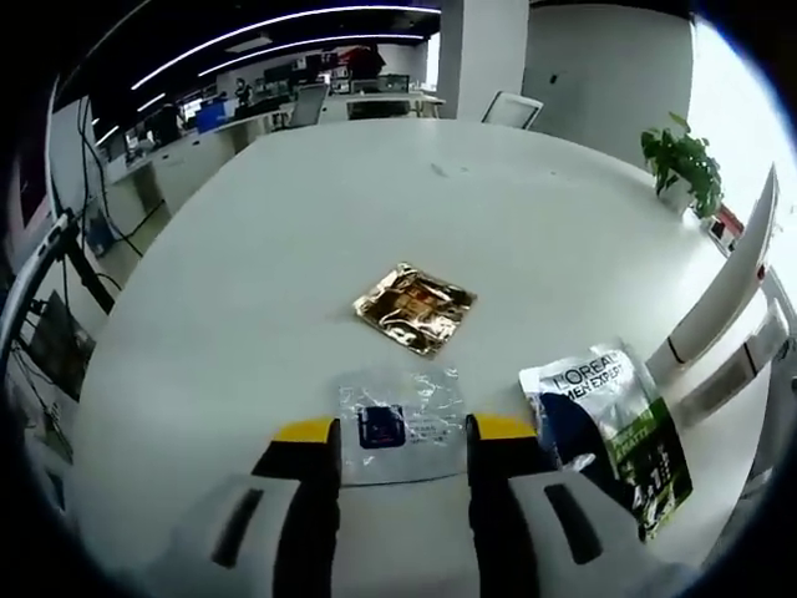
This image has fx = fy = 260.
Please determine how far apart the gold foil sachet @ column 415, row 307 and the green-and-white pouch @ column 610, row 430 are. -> 6 inches
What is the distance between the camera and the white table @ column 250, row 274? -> 8 inches
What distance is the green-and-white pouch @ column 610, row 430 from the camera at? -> 4 inches
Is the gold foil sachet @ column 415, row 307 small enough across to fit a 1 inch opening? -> no
